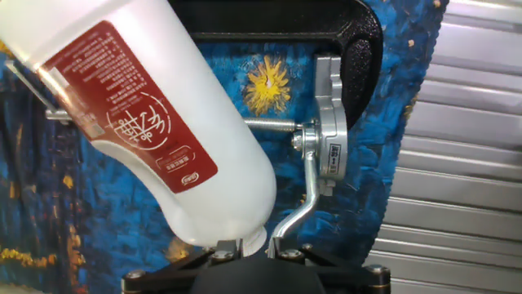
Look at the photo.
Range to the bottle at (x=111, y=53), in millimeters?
246 mm.
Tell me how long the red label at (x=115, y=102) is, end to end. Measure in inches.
5.1 in.
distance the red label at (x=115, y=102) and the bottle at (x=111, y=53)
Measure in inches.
1.4 in.
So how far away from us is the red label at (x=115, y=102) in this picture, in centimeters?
26.1 cm.
